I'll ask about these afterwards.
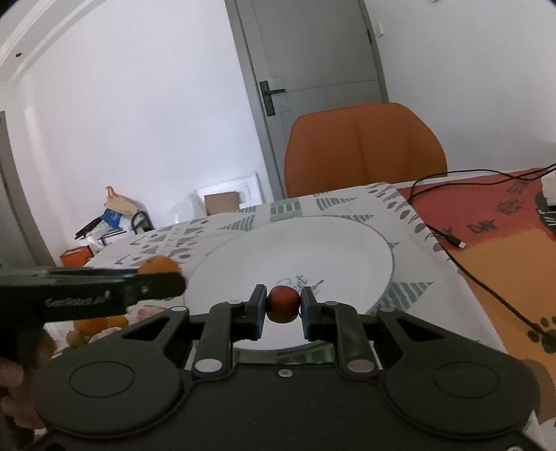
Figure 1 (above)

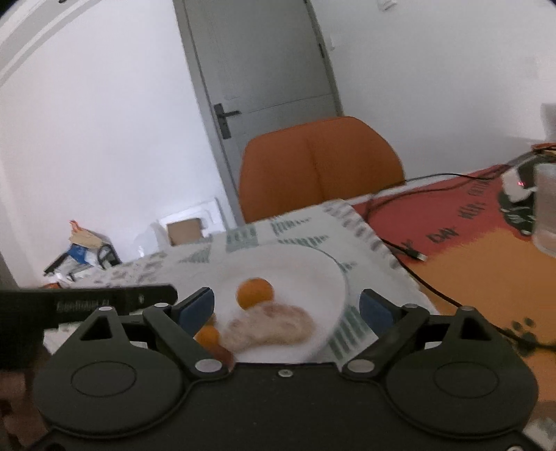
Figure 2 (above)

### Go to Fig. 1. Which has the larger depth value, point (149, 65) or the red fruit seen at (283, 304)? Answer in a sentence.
Point (149, 65) is more distant.

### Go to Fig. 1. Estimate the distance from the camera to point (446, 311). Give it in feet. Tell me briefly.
Close to 0.6 feet.

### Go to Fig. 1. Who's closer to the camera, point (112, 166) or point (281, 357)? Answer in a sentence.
Point (281, 357) is closer.

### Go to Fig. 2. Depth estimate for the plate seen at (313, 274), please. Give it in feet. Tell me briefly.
Somewhere near 0.8 feet.

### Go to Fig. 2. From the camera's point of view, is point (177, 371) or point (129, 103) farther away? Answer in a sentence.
Point (129, 103) is deeper.

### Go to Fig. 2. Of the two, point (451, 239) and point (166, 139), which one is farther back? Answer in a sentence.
That's point (166, 139).

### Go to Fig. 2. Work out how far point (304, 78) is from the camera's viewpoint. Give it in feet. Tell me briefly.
Somewhere near 4.6 feet.

